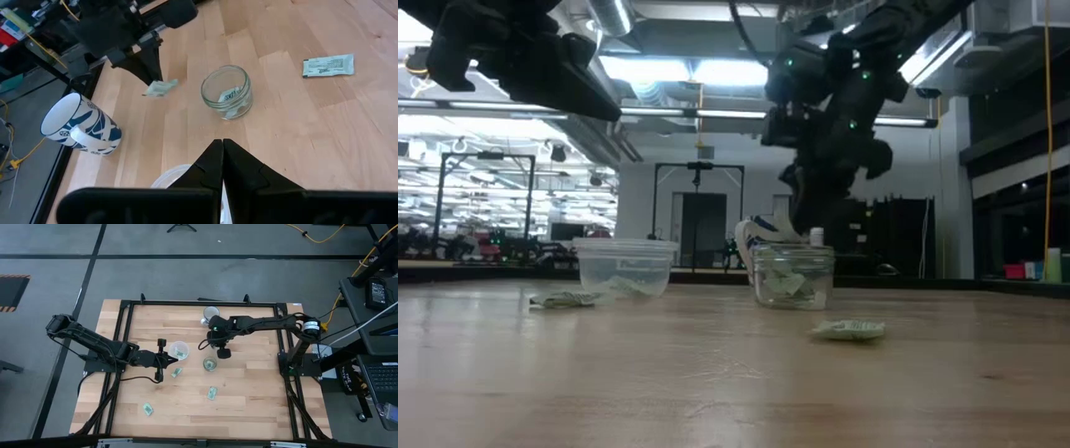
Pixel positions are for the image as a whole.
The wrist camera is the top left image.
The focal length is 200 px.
The blue-and-white mug seen at column 83, row 125 is roughly eight centimetres across.
From the lens, the blue-and-white mug seen at column 83, row 125 is about thirty-one centimetres away.
